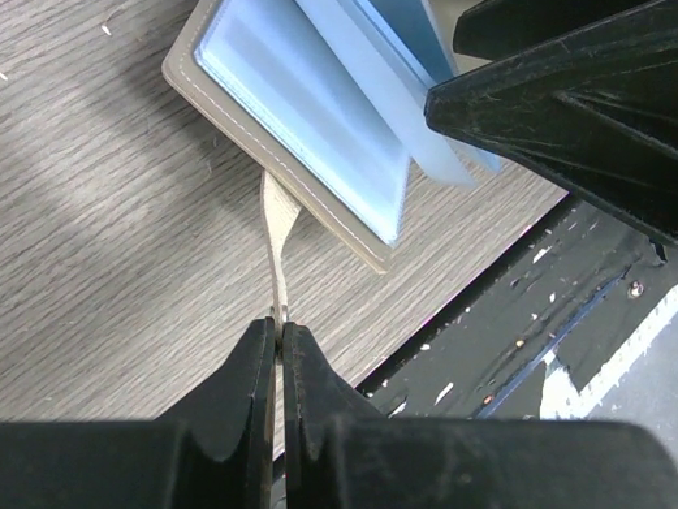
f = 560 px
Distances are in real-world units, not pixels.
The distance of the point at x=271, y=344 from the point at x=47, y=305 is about 8.8 cm.
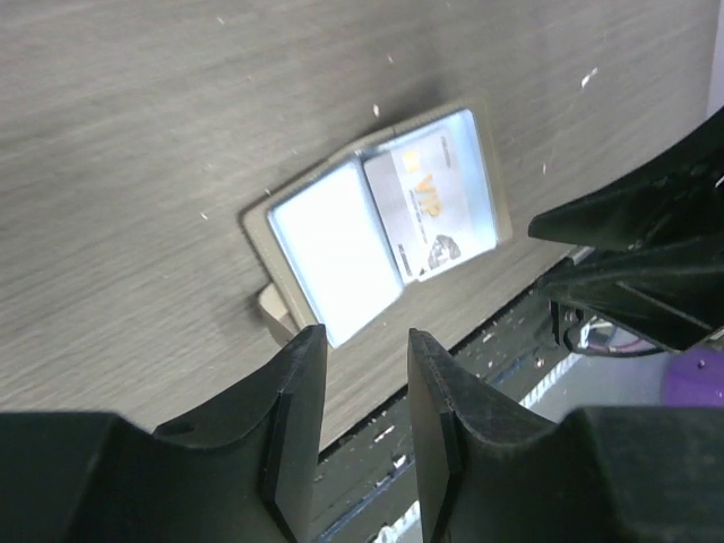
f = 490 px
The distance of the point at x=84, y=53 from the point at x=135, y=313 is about 10.7 cm.
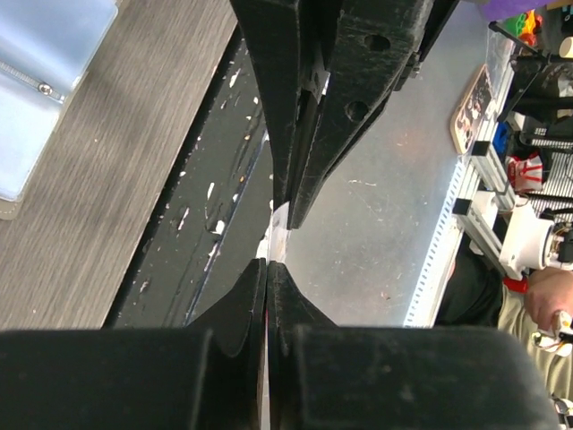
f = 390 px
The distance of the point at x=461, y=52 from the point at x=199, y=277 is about 54.6 cm.
